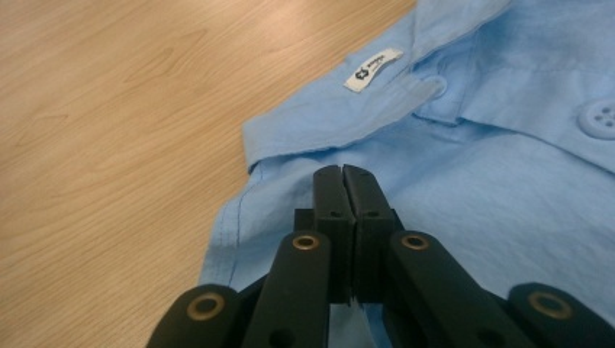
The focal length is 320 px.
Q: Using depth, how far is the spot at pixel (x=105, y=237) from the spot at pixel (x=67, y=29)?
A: ~0.177 m.
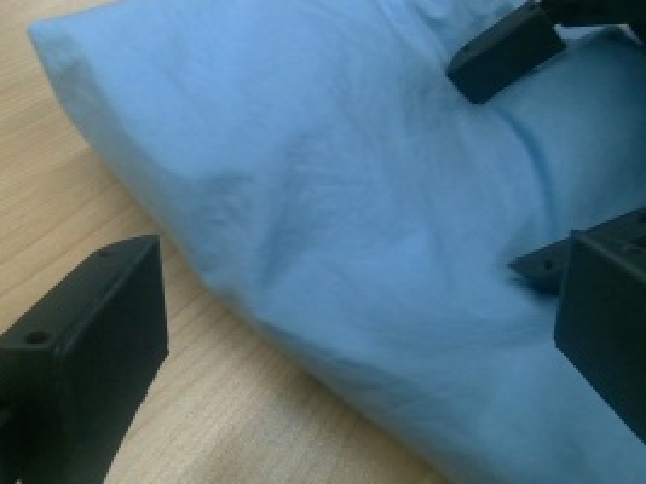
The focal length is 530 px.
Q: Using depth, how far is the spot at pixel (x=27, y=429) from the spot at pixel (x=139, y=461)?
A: ~0.081 m.
